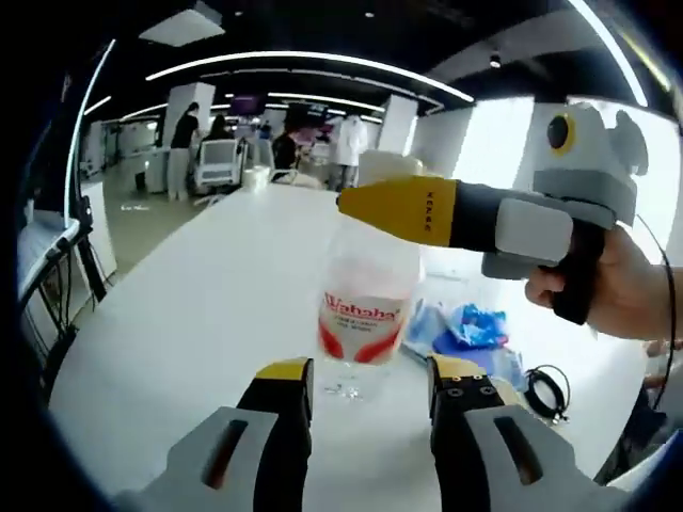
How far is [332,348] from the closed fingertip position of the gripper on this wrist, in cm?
1.6

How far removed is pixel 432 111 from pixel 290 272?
6.35 m

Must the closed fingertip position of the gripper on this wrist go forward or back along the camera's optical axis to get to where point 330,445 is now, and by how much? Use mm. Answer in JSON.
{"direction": "forward", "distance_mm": 37}

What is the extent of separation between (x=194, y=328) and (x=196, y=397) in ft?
0.33

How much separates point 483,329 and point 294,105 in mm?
3492

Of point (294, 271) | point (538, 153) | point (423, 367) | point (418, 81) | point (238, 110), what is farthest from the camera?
point (418, 81)

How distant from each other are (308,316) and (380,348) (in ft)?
0.69

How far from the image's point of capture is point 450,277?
1.728 ft

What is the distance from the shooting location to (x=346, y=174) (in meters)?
2.59

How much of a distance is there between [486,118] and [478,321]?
440.1cm

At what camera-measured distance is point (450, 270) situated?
1.847ft

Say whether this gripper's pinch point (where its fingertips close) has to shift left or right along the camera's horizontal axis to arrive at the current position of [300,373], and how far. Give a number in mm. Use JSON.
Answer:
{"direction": "left", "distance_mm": 26}

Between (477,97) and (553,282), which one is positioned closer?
(553,282)

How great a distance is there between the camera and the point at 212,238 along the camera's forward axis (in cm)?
42.2

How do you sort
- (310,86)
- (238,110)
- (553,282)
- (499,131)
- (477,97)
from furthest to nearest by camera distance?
(310,86) > (477,97) > (499,131) > (238,110) > (553,282)

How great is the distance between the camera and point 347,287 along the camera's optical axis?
0.12m

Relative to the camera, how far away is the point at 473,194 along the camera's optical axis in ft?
0.25

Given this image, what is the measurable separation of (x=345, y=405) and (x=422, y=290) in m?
0.29

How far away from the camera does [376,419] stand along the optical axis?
19.8 cm

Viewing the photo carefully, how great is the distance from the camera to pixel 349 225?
11.2 centimetres

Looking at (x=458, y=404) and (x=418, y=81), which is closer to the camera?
(x=458, y=404)

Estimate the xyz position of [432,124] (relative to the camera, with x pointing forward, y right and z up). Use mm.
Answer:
(5021, 1820, 3701)

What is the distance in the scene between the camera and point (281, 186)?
91.6 cm

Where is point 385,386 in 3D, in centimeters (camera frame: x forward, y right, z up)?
(23.9, 2.5, -14.5)

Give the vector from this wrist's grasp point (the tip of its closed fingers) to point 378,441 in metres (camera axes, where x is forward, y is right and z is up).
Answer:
(0.051, 0.017, -0.127)

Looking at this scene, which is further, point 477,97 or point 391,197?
point 477,97

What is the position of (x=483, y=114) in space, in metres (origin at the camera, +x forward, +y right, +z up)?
(3.128, 2.237, 2.781)
